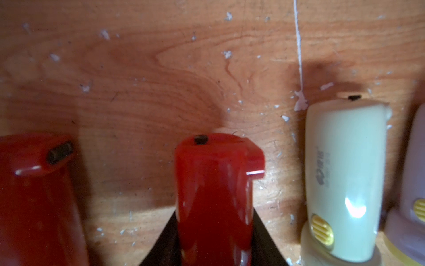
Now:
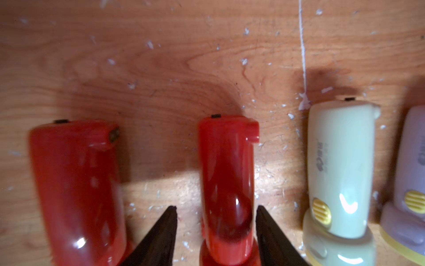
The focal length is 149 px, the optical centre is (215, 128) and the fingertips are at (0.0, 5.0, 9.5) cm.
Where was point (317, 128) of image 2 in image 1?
[317, 134]
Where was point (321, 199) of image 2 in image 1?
[322, 217]
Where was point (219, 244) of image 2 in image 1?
out of view
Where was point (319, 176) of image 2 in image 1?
[320, 191]
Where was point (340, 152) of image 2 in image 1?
[346, 163]
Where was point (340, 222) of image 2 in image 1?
[344, 244]
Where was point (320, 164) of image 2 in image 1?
[321, 177]
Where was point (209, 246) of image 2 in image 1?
out of view
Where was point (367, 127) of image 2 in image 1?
[377, 132]
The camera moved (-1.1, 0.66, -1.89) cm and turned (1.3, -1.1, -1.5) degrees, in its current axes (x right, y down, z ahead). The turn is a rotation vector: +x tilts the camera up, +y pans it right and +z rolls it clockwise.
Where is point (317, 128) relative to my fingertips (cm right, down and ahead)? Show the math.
In image 1: (317, 134)
Lens distortion: small
With the camera's turn undone = (317, 134) rotated by (-1.3, 1.1, 1.5) degrees = (321, 140)
Parallax in y = 140 - 128 = 12 px
Pixels from centre = 140 - 128 = 12 px
Depth = (focal length * move down - pixels from centre * move ahead) / parallax = (149 * 0.66 - 12 * (-1.89)) / 12 = (98.34 - (-22.68)) / 12 = 121.02 / 12 = 10.1 cm
Right of the camera = (x - centre x) * depth / focal length = (317 - 215) * 10.1 / 149 = 6.9 cm
Down from the camera = (y - centre y) * depth / focal length = (128 - 128) * 10.1 / 149 = 0.0 cm
From the fingertips = (right, down, depth) - fingertips = (6.9, 0.0, 10.1) - (0.0, 5.0, 9.5) = (6.9, -5.0, 0.6) cm
Would the fingertips close on that exact spot? no
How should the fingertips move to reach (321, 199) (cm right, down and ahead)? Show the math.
In image 1: (322, 217)
Lens distortion: small
With the camera's turn undone = (322, 217) rotated by (-1.3, 1.1, 1.5) degrees = (325, 226)
Parallax in y = 226 - 199 = 27 px
Pixels from centre = 226 - 128 = 98 px
Depth = (focal length * move down - pixels from centre * move ahead) / parallax = (149 * 0.66 - 98 * (-1.89)) / 27 = (98.34 - (-185.22)) / 27 = 283.56 / 27 = 10.5 cm
Right of the camera ~ 7.5 cm
Down from the camera ~ 4.7 cm
From the fingertips = (right, down, depth) - fingertips = (7.5, 4.7, 10.5) - (0.0, 5.0, 9.5) = (7.5, -0.3, 1.0) cm
Would the fingertips close on that exact spot? no
